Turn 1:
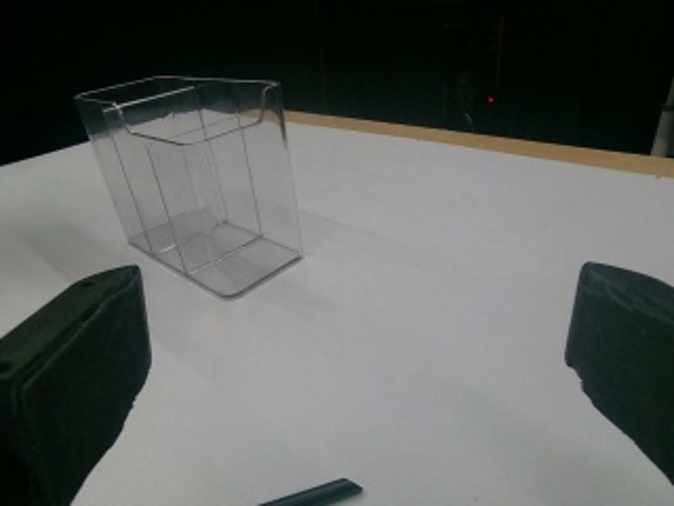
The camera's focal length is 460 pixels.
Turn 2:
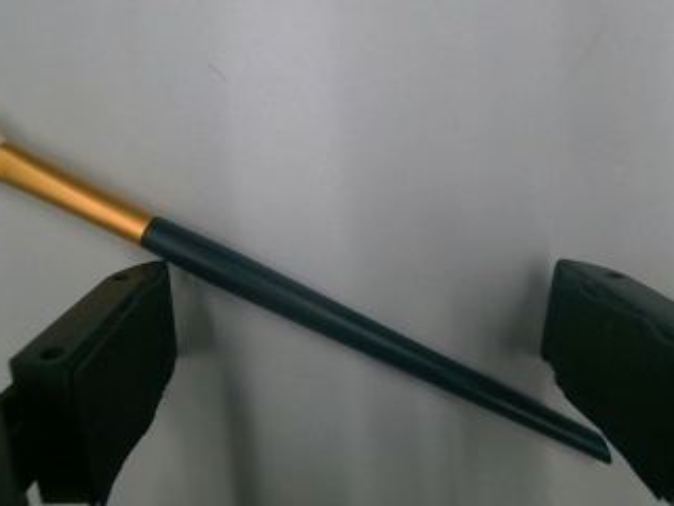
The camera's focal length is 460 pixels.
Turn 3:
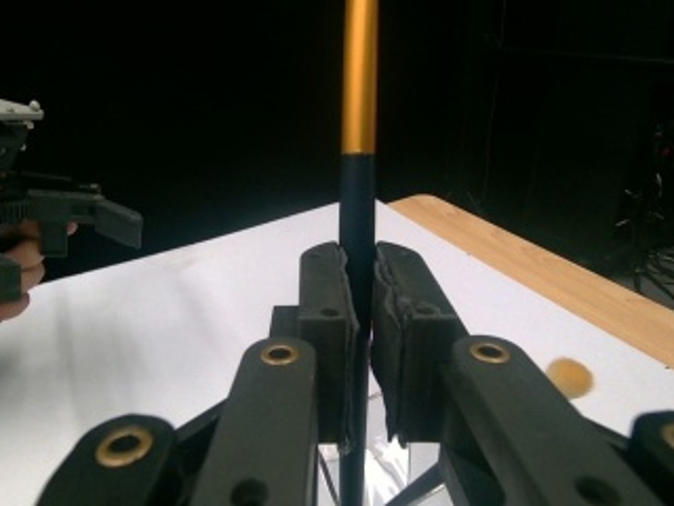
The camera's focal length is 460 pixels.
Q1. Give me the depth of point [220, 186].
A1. 96.2 centimeters

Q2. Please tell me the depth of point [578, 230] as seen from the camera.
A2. 163.4 centimeters

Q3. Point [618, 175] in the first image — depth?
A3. 34.5 centimeters

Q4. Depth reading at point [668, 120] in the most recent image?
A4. 167.4 centimeters

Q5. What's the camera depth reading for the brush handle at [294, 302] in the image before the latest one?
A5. 9.6 centimeters

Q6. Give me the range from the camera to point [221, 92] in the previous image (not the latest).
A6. 9.7 centimeters

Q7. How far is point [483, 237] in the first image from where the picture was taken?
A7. 28.2 centimeters

